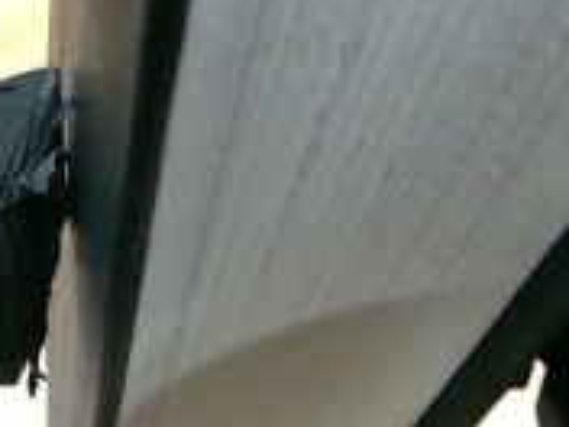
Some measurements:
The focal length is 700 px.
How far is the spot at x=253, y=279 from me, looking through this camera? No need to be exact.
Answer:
About 6 cm
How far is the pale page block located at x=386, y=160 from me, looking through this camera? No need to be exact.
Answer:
About 6 cm
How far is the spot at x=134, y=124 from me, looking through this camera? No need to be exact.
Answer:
About 5 cm
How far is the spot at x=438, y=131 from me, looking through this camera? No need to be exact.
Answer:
About 5 cm
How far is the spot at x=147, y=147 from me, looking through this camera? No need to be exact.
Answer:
About 5 cm
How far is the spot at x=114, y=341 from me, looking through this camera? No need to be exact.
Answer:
About 7 cm
